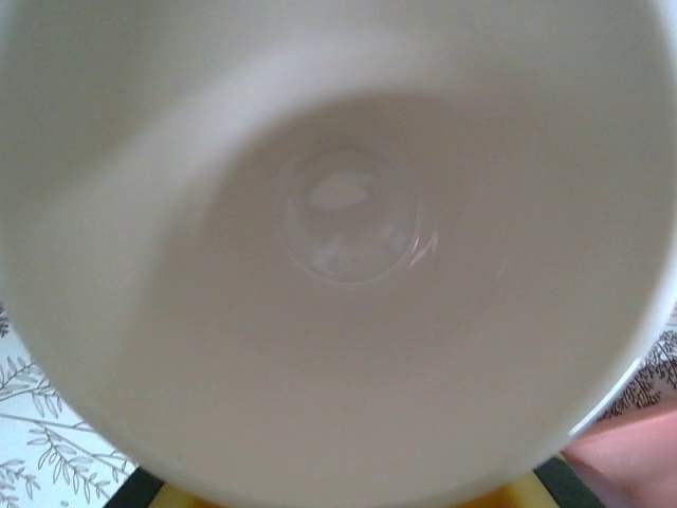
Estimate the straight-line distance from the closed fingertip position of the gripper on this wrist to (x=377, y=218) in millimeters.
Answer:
62

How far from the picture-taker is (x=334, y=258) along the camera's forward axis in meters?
0.134

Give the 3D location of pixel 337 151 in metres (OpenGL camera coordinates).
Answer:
(-0.001, 0.033, -0.132)

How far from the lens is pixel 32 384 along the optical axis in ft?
0.539

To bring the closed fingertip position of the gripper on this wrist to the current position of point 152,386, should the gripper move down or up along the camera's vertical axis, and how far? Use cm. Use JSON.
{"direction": "up", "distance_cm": 1.6}

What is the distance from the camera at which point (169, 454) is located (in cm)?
4.9

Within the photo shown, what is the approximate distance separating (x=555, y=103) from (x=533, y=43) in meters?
0.010

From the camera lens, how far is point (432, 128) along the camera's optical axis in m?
0.098

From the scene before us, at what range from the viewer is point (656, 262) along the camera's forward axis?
2.01 inches

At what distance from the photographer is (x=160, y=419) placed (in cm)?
5.2

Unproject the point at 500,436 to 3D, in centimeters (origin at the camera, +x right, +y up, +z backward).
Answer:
(2.0, -2.3, -5.1)

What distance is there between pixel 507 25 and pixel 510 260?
0.135 feet

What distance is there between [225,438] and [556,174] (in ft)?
0.224

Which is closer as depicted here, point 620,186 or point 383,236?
point 620,186

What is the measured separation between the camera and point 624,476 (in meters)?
0.156

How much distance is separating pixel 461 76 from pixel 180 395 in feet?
0.255

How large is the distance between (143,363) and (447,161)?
0.256ft

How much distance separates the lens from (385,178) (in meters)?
0.133

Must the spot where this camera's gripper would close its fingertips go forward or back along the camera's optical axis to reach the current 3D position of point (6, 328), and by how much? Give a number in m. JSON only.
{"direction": "forward", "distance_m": 0.071}

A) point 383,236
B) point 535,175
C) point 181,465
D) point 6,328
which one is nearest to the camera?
point 181,465

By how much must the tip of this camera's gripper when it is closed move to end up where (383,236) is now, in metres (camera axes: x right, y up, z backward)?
(0.012, 0.040, -0.041)

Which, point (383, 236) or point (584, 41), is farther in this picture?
point (383, 236)

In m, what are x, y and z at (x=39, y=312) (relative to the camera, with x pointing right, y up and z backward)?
(-0.037, -0.007, -0.050)

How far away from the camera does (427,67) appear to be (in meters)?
0.087

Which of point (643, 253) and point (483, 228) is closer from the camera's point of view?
point (643, 253)

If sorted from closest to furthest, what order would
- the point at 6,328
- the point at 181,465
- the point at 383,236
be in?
the point at 181,465 < the point at 383,236 < the point at 6,328
